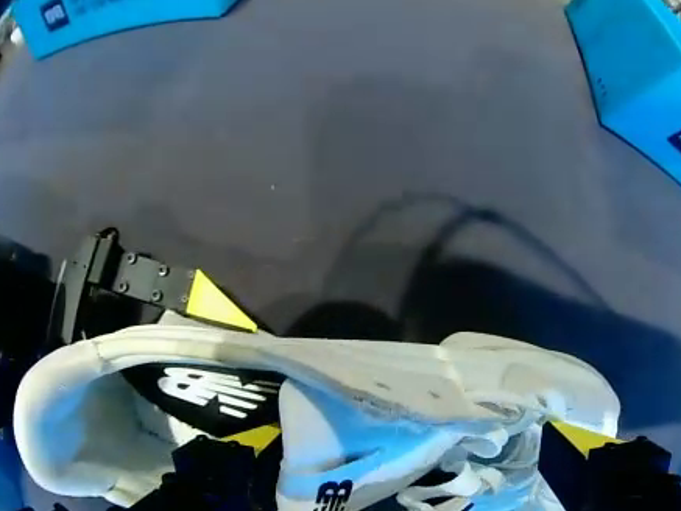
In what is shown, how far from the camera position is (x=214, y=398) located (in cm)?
12.8

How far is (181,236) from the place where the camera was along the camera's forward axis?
0.626 ft

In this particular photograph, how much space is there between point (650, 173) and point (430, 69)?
28.7cm

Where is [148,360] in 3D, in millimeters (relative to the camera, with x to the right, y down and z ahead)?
(-66, 31, 93)

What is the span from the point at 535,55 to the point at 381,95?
0.212 meters

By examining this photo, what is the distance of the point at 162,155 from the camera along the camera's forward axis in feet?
0.673

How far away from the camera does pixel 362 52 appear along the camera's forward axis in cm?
24.2

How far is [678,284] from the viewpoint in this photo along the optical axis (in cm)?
21.4

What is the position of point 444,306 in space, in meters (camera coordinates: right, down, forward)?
(0.063, 0.030, 0.190)

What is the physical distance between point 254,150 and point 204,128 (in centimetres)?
4.8

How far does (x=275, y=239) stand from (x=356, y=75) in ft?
0.475

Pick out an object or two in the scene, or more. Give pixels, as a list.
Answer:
- shoe (371, 391)

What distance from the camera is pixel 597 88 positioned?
261mm

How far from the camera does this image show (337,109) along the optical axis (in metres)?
0.222

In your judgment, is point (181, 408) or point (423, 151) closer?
point (181, 408)

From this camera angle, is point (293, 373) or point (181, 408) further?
point (181, 408)

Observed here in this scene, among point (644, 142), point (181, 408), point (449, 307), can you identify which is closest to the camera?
point (181, 408)

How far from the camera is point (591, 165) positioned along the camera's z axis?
23.5 centimetres
